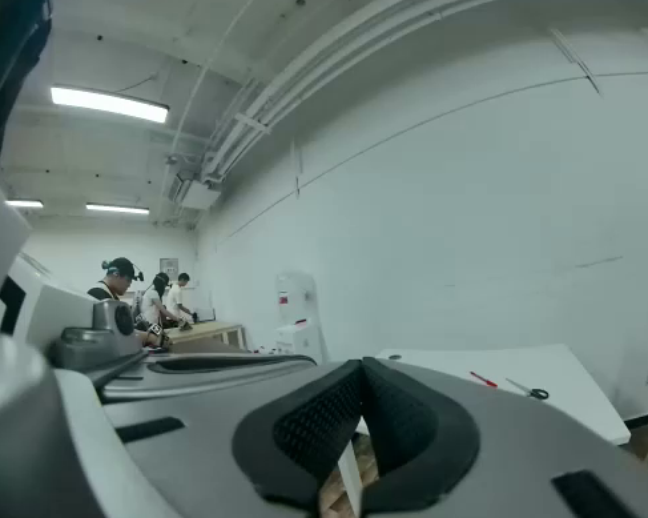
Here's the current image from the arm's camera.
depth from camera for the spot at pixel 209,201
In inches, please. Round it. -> The spot at pixel 209,201 sits about 130 in away.
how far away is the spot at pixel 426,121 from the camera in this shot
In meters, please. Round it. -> Looks like 1.09 m.
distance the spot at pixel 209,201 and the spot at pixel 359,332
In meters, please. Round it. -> About 3.30 m apart.
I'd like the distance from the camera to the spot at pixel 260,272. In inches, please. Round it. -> The camera is 98 in from the spot at pixel 260,272.
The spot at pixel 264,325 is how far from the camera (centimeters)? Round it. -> Around 244 cm.
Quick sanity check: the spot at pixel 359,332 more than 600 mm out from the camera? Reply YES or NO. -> YES
